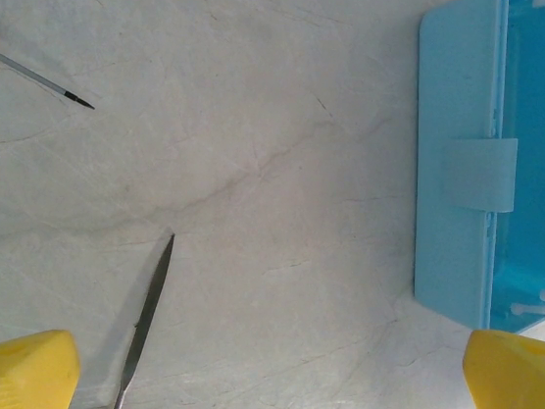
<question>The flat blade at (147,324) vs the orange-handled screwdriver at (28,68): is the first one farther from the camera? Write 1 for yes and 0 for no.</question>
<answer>1</answer>
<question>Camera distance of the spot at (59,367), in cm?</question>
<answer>Somewhere near 8.5 cm.</answer>
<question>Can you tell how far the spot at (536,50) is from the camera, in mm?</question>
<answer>Somewhere near 345 mm.</answer>
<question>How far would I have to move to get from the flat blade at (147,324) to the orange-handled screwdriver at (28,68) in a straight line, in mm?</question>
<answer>It comes to 151 mm.</answer>
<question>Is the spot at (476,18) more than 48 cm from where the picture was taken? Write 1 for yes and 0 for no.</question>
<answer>0</answer>
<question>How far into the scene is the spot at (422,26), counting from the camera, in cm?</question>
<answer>I'd say 30.1 cm.</answer>
